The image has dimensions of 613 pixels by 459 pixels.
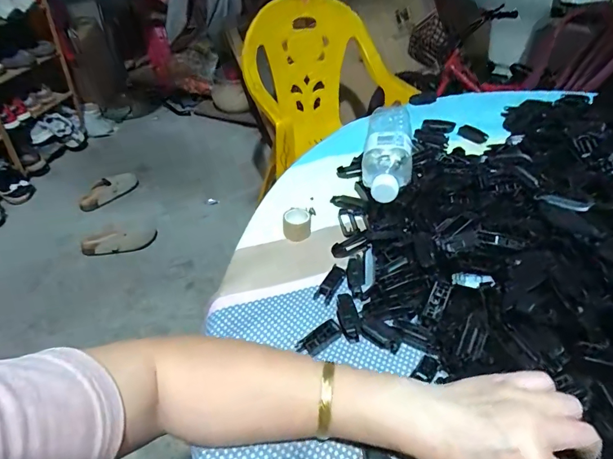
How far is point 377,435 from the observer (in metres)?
0.287

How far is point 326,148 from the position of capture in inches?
25.95

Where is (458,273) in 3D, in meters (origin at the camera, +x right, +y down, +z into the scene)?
(0.146, 0.042, 0.396)

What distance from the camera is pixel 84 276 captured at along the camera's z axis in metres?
1.574

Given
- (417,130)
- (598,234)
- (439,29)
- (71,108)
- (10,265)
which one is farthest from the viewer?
(71,108)

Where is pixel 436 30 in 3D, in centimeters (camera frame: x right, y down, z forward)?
(66.0, -100.7, 208.1)

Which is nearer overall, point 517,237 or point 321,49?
point 517,237

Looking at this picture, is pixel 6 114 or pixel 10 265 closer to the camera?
pixel 10 265

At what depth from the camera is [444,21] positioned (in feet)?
6.888

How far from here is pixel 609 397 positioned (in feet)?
1.064

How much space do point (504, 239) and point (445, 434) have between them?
0.194 m

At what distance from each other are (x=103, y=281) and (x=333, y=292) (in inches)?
54.83

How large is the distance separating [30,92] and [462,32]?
2248mm

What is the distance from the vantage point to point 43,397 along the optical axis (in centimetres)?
23.9

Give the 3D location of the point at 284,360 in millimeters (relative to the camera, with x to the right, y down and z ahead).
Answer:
(-17, 102, 321)

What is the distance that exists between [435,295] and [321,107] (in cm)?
143.7

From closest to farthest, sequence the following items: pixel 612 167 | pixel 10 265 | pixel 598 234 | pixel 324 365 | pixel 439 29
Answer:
pixel 324 365
pixel 598 234
pixel 612 167
pixel 10 265
pixel 439 29

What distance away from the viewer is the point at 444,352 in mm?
369

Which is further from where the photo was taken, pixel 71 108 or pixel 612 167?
pixel 71 108

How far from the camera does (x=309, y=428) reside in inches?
11.94

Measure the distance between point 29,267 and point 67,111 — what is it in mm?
1177

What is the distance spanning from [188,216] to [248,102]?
3.758 ft

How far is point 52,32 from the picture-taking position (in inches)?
80.61
